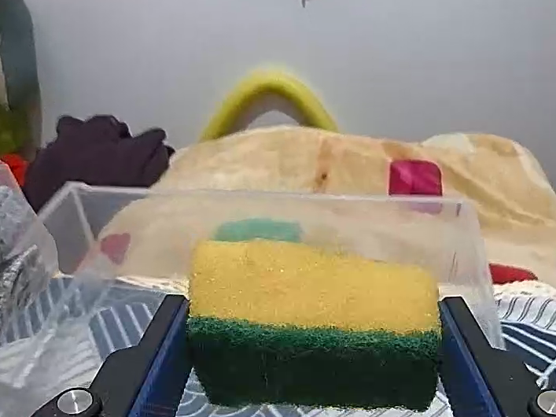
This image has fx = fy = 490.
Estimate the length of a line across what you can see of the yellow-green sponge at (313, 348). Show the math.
Real size ≈ 4.0 cm
Edges: (312, 406), (316, 247)
Size in the image = √((316 - 312)² + (406 - 247)²) = 159 px
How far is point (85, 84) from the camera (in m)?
1.62
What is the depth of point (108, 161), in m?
0.82
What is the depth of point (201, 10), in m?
1.48
